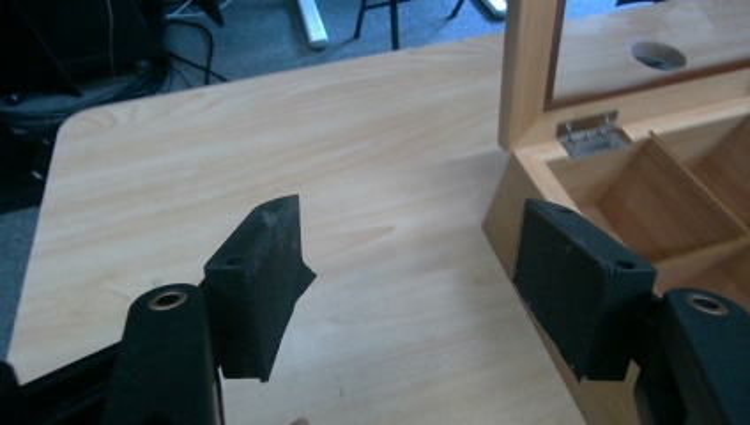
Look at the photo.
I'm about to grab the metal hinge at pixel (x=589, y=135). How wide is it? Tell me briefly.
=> 1.8 cm
